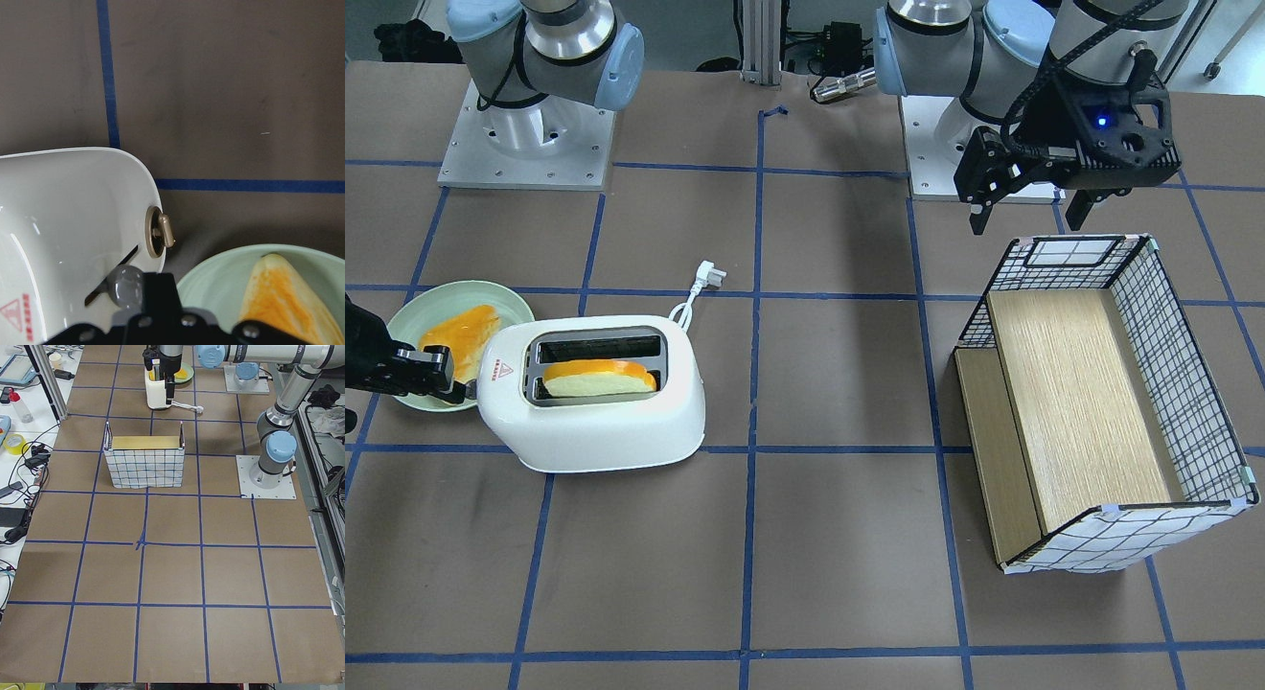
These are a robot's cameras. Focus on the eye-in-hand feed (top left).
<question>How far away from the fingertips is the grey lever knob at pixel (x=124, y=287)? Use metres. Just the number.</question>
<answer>0.016</answer>
